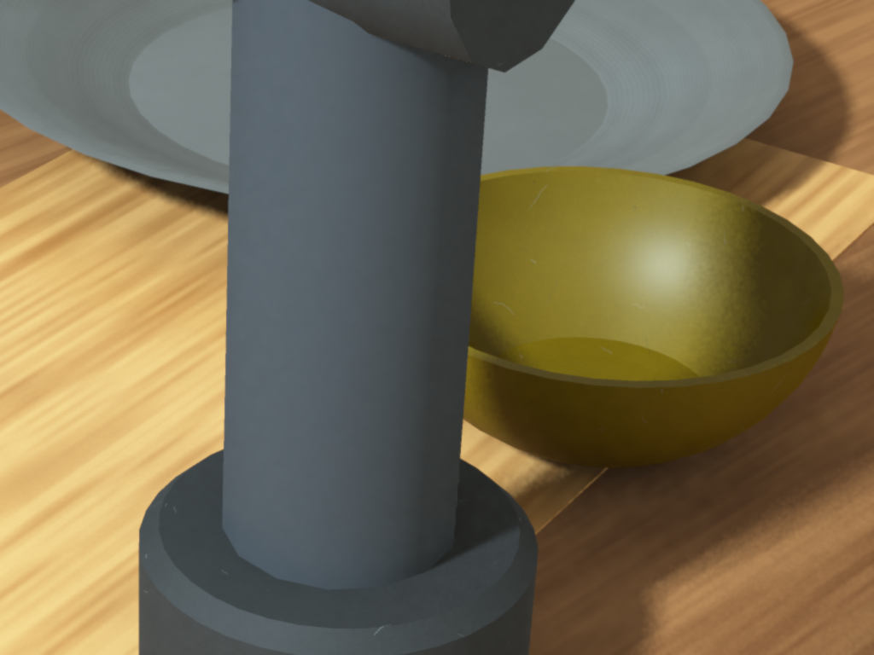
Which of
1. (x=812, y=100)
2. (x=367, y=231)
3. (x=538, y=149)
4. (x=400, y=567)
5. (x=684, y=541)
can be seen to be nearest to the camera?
(x=367, y=231)

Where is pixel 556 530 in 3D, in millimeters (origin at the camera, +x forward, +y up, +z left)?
(586, -46, -27)

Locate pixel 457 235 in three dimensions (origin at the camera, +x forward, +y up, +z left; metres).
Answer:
(0.473, 0.017, -0.004)

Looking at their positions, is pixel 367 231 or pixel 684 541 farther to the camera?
pixel 684 541

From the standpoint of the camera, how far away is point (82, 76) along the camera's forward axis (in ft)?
2.531

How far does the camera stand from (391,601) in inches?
19.52

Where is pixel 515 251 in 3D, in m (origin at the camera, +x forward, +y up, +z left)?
(0.658, 0.020, -0.020)

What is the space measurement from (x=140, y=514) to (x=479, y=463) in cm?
8.2

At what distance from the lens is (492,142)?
0.757 m

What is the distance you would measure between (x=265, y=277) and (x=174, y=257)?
0.222m

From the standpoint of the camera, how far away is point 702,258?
0.655 meters

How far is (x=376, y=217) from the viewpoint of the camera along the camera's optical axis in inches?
18.11

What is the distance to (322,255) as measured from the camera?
0.464 m

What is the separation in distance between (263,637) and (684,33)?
37.5 cm

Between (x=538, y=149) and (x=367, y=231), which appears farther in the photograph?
(x=538, y=149)

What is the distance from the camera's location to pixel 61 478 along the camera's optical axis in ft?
1.942

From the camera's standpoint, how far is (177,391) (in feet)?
2.064

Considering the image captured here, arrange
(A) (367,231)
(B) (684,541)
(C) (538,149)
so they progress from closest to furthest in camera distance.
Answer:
(A) (367,231) < (B) (684,541) < (C) (538,149)

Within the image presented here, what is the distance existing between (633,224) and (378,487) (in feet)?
0.630

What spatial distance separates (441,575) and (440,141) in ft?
0.309

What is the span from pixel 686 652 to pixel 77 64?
319 mm

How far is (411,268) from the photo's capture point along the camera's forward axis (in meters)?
0.468

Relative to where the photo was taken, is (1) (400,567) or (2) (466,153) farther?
(1) (400,567)
